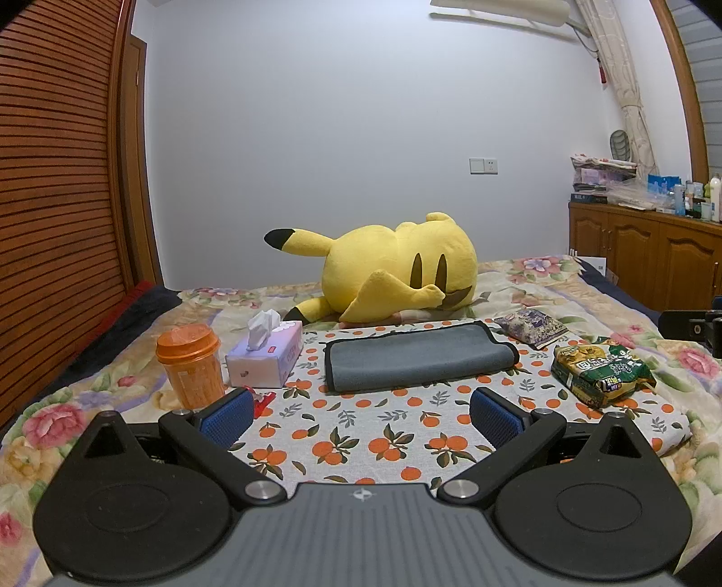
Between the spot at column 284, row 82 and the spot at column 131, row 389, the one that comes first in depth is the spot at column 131, row 389.
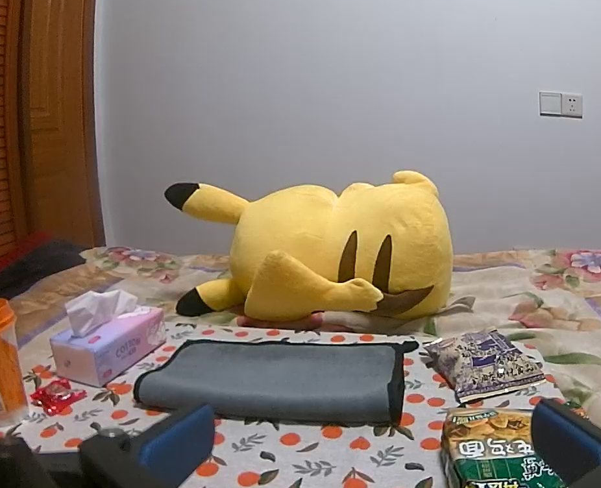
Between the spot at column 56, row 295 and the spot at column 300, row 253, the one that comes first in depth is the spot at column 300, row 253.
